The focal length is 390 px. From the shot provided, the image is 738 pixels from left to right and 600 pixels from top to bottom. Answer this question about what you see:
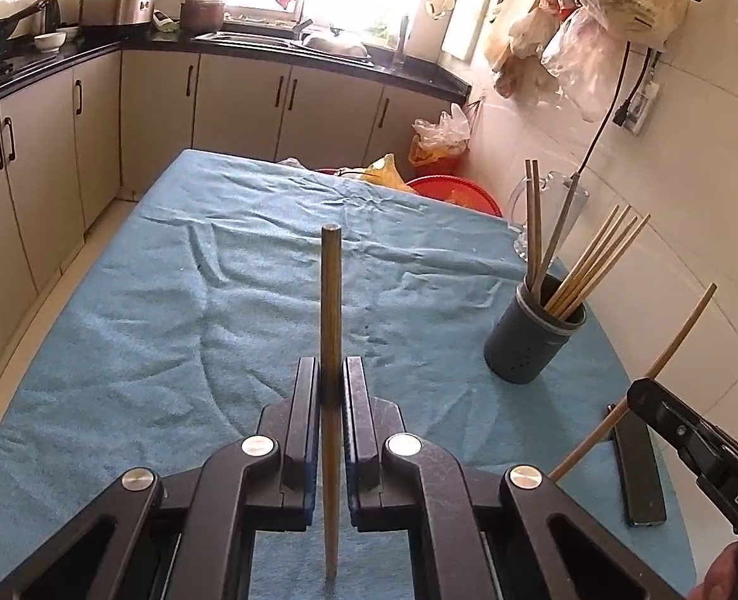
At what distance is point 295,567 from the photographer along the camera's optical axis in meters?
0.214

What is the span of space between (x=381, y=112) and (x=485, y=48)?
0.513 m

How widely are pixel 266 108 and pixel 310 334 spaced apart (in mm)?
1310

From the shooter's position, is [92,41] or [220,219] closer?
[220,219]

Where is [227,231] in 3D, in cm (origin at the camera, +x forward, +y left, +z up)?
(45.1, 17.4, 8.3)

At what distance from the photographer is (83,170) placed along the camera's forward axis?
1.112m

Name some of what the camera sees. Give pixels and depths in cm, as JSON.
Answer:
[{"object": "wrinkled blue cloth", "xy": [208, 328], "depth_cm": 34.0}, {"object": "wooden chopstick", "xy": [331, 302], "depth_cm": 11.0}, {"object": "dark grey utensil holder", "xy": [534, 337], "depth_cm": 36.8}]

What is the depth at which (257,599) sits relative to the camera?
0.189m

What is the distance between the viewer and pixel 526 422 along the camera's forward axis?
1.221 ft

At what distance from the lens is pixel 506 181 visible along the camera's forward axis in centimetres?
109.7

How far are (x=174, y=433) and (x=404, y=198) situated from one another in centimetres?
53.3

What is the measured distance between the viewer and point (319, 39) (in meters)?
1.351

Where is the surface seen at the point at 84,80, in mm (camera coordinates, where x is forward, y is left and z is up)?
(909, 966, 740)

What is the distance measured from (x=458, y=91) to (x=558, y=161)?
0.764m

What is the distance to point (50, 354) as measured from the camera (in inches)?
9.87

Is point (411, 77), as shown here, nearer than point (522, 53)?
No

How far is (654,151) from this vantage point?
0.554 metres
